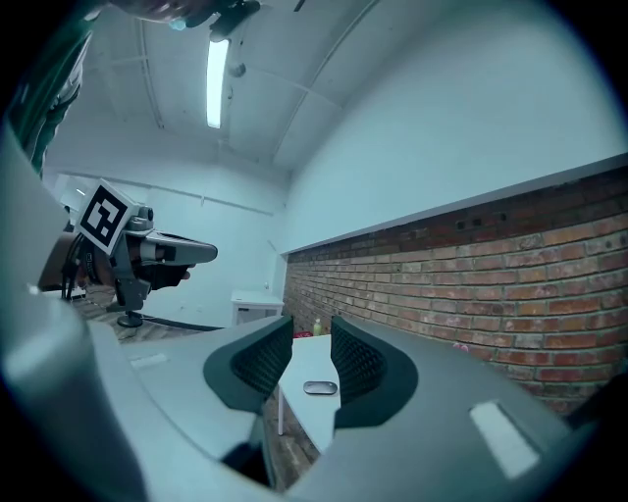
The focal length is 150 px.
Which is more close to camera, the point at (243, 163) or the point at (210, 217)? The point at (210, 217)
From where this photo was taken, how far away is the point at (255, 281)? 2.30 m
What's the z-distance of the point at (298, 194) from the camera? 2.15 m
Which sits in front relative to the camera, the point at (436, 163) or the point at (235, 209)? The point at (436, 163)
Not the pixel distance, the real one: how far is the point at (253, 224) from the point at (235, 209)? 0.41 m
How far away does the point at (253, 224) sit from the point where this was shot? 2.42 m
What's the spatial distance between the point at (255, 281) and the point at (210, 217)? 1.29 m
